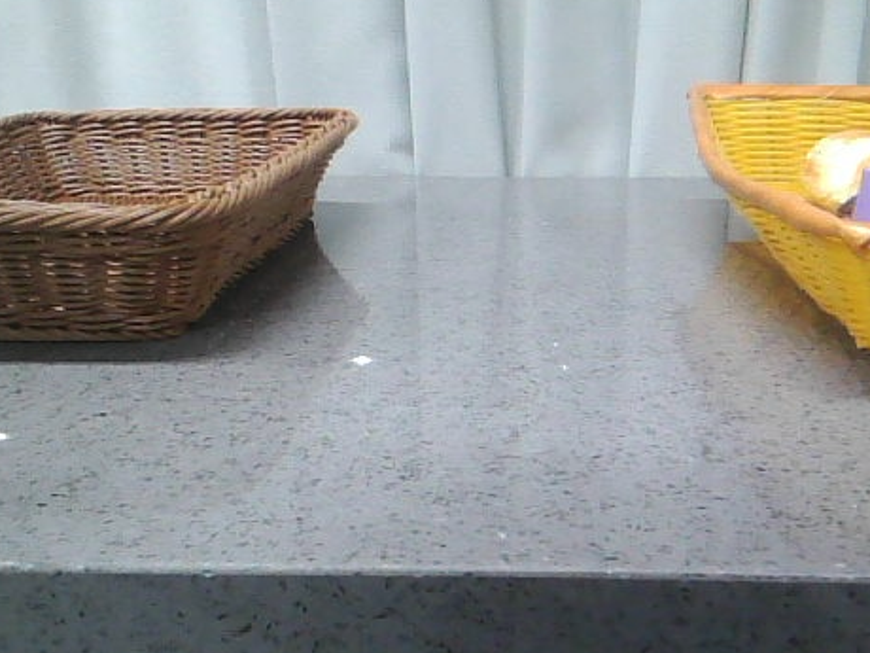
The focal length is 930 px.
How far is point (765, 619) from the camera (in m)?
0.254
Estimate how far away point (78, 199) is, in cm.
66.2
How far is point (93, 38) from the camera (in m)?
0.817
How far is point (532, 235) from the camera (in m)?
0.854
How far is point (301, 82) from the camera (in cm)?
80.2
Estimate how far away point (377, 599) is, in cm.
25.4
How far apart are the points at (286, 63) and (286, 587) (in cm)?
67.0
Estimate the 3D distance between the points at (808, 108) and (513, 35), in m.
0.298
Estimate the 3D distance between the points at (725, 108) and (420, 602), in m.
0.524
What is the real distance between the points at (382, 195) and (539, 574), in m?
0.660
